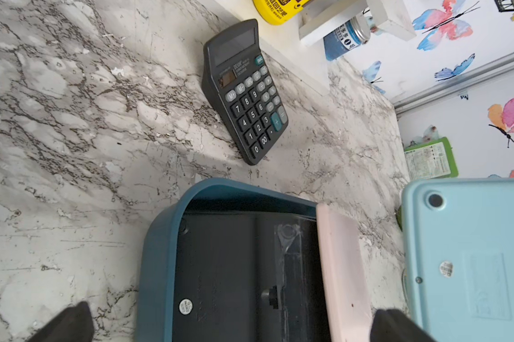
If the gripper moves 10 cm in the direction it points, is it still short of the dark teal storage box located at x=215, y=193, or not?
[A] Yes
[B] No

A

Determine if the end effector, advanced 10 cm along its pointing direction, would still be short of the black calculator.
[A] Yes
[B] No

A

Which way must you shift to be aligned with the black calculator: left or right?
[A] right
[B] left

A

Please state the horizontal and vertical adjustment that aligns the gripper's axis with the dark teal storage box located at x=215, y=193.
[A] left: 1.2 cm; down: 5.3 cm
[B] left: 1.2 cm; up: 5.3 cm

A

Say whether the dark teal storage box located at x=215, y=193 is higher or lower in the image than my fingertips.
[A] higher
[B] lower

A

